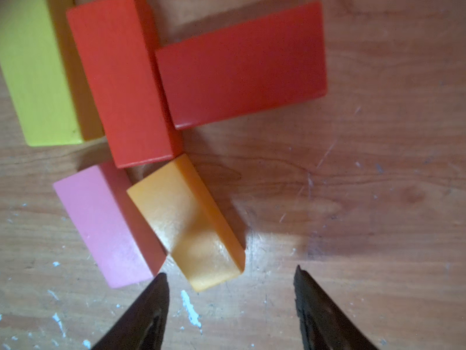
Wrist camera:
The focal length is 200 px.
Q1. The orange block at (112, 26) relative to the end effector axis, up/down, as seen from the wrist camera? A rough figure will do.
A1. Go 0.10m up.

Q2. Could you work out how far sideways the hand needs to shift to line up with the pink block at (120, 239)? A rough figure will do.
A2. I'd say 0.06m left.

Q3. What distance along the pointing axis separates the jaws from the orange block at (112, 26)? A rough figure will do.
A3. I'd say 0.03m.

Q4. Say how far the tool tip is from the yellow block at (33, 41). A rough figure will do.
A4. The fingertips are 0.13m from the yellow block at (33, 41).

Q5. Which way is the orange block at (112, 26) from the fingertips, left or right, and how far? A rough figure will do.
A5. Something like 0.05m left.

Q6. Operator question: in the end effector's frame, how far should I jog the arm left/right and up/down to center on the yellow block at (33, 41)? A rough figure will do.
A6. The alignment correction needed for the yellow block at (33, 41) in the end effector's frame is 0.09m left and 0.10m up.

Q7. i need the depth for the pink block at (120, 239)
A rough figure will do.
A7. Maybe 0.11m.

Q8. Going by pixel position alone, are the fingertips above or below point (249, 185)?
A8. The fingertips appear below point (249, 185) in the camera image.

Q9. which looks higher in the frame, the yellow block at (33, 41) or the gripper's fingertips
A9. In the frame, the yellow block at (33, 41) appears higher than the gripper's fingertips.

